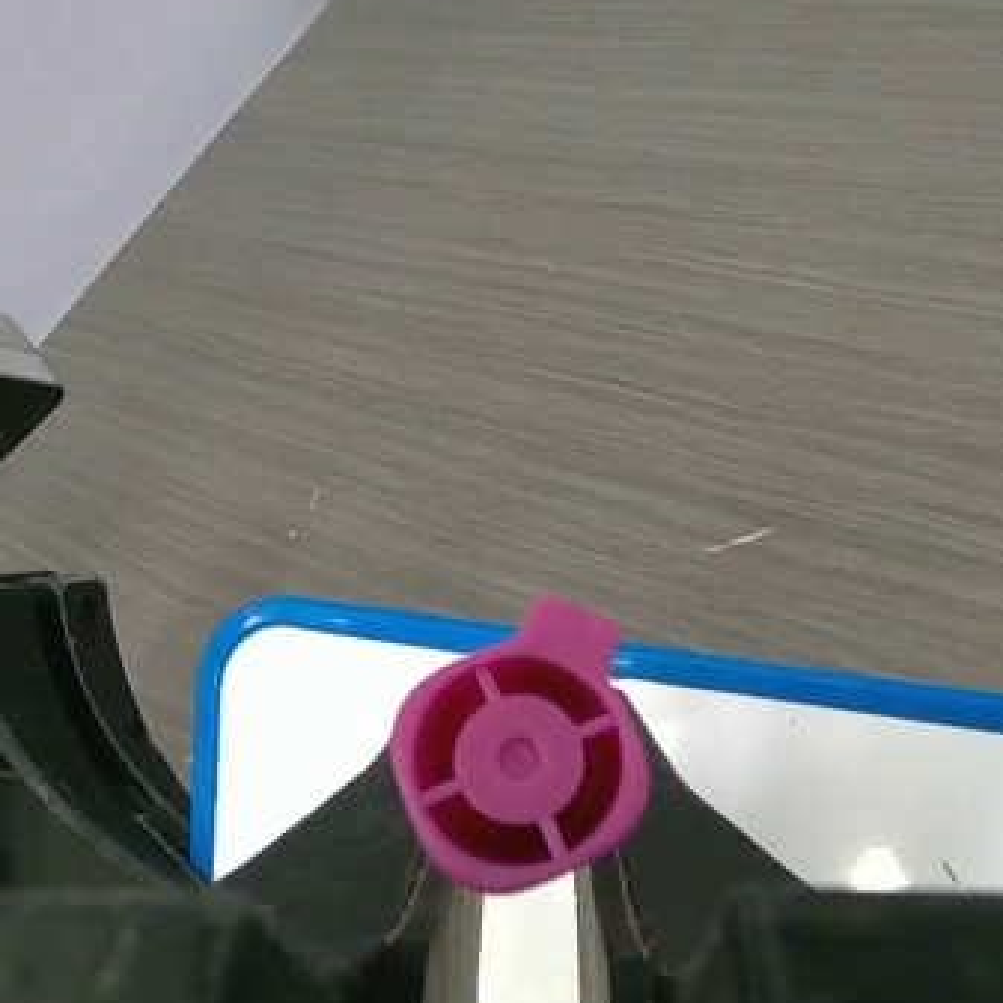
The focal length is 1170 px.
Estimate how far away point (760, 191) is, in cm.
48.7
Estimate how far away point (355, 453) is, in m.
0.49
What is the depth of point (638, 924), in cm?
7.3
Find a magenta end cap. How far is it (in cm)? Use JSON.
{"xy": [519, 757], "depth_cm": 8.3}
